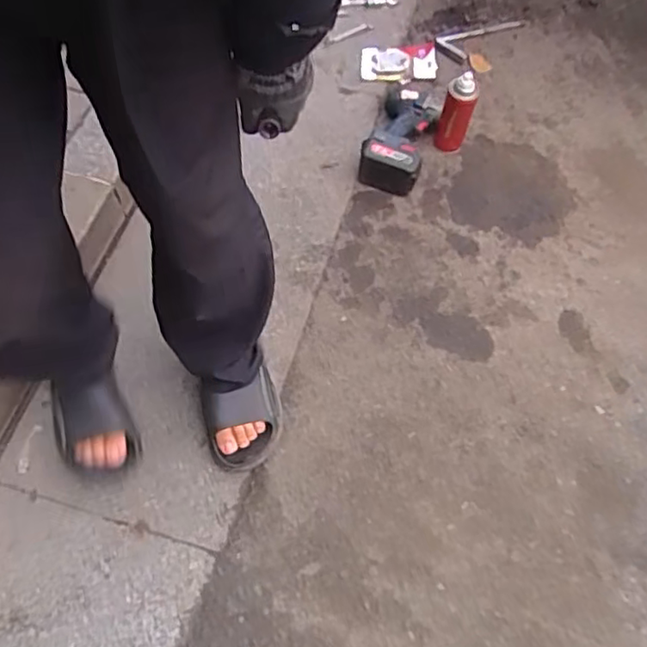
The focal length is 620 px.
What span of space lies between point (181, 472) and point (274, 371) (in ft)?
0.74

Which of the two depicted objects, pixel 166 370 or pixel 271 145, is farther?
pixel 271 145

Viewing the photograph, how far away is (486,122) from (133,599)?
1147mm

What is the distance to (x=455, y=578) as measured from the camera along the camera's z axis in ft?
3.00

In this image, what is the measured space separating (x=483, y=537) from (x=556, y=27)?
3.991 feet

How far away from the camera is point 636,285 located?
1.16 meters

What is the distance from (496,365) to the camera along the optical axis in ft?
3.56

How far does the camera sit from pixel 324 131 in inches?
51.72

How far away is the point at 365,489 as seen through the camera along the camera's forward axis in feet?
3.19

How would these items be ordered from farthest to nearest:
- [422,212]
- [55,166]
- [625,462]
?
[422,212] → [625,462] → [55,166]

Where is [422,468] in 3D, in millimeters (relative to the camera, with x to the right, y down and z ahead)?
(156, 230, 989)

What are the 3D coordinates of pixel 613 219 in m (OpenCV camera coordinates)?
(0.575, -0.205, 1.233)

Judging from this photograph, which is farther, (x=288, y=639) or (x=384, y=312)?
(x=384, y=312)

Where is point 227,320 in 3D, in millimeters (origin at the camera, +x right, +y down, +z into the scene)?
(-123, -4, 800)

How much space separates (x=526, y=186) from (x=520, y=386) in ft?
1.49

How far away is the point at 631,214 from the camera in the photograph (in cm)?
124.6

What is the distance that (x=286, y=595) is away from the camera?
894 millimetres

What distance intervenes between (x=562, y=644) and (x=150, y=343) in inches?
31.20

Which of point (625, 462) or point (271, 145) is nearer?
point (625, 462)

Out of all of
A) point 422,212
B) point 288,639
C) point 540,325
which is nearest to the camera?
point 288,639

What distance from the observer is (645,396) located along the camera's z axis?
105.3cm

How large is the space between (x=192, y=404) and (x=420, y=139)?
0.71m

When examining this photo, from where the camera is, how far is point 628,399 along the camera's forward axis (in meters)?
1.05
